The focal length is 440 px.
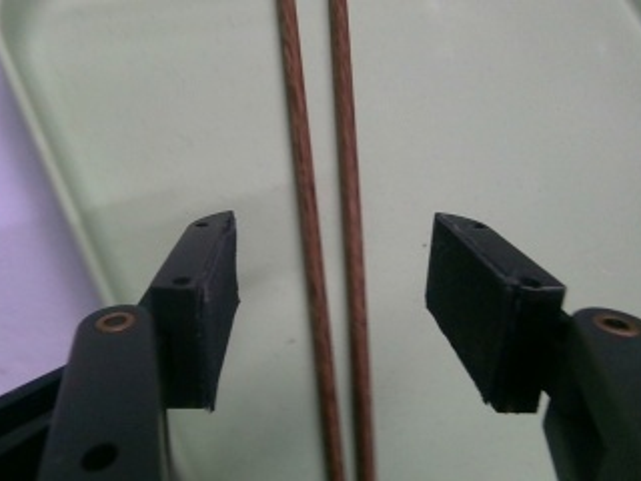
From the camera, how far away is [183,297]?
70 millimetres

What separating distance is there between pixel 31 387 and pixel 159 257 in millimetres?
62

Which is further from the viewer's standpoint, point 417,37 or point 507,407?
point 417,37

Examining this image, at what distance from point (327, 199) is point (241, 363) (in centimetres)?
6.4

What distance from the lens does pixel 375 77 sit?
183mm

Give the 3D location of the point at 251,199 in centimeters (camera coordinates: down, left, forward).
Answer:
(-1.3, 2.3, 14.1)

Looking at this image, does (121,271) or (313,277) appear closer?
(121,271)

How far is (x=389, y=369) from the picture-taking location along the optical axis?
144 mm

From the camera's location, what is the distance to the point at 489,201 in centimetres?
19.1

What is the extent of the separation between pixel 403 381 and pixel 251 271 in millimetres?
62

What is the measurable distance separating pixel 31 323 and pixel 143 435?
0.278ft

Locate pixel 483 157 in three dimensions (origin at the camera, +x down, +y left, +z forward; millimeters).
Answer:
(-37, -72, 197)

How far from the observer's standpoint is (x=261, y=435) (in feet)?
0.39

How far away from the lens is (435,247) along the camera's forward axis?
10.1 cm

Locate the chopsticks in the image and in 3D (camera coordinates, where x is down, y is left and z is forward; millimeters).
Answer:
(303,201), at (-13, 6, 148)

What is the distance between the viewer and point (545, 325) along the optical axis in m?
0.07

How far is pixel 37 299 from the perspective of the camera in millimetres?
111

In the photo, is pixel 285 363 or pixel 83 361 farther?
pixel 285 363
